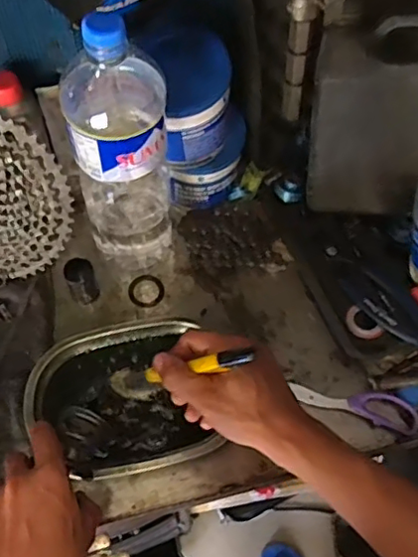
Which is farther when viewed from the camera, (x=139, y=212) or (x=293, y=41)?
(x=139, y=212)

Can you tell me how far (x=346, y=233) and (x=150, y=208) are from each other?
22.3cm

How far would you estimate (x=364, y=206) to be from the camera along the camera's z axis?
63.7cm

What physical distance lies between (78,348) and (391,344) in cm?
32.1

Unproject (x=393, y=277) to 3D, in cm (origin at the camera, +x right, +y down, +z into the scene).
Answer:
(19.1, 0.0, 62.9)

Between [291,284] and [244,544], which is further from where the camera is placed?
[244,544]

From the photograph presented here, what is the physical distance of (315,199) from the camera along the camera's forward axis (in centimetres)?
64.7

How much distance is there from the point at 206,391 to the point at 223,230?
271mm

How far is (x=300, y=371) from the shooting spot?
639 mm

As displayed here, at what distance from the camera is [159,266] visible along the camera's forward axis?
2.299ft

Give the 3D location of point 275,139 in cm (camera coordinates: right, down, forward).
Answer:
(7.7, -16.1, 70.8)

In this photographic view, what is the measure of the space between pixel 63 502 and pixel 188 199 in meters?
0.402

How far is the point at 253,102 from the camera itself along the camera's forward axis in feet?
2.133

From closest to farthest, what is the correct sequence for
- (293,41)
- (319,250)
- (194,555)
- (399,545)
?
(399,545) → (293,41) → (319,250) → (194,555)

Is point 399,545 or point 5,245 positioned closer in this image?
point 399,545

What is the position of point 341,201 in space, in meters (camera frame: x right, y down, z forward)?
(0.138, -0.081, 0.639)

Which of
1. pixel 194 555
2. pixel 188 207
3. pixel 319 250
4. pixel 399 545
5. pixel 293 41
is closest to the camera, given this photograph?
pixel 399 545

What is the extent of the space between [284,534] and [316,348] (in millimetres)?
869

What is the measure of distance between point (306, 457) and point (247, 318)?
237 mm

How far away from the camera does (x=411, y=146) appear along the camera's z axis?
61.4cm

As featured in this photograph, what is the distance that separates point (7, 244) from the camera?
633 mm

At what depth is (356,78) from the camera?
0.596m

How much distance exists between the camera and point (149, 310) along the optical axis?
2.219 ft
